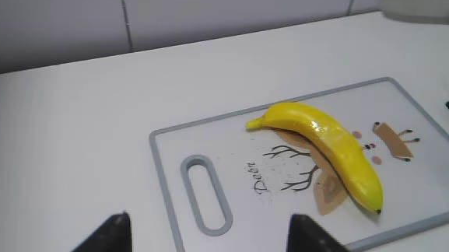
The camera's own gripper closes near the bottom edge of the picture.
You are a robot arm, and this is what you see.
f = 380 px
distance from fingertips to the board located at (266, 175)? No need to be exact. -> ~14 inches.
